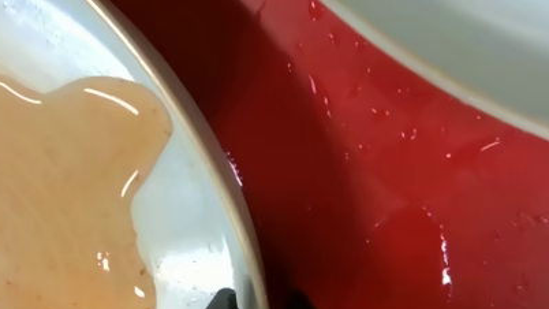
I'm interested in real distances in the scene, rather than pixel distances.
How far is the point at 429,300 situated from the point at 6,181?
0.347 ft

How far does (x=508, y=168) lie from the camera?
0.081 metres

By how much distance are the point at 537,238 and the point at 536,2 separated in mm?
42

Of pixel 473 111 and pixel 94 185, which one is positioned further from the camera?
pixel 94 185

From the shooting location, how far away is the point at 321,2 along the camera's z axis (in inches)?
3.18

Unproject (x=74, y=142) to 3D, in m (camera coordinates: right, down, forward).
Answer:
(-0.046, -0.003, 0.101)

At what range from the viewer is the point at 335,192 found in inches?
3.62

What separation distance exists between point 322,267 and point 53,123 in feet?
0.229

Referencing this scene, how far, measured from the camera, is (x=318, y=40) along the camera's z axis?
0.084 m

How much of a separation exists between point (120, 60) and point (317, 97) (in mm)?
41

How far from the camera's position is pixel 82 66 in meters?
0.094

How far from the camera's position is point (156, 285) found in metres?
0.105

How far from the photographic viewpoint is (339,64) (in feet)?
0.275

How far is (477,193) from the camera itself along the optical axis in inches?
3.30

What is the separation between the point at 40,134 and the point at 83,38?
0.091 feet

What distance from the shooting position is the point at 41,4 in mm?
92

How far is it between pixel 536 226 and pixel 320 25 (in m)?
0.054

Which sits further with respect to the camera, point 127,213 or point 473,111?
point 127,213

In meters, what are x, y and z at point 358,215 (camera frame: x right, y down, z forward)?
(0.017, 0.012, 0.092)

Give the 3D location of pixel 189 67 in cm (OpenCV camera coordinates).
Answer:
(-1.8, -1.8, 9.2)
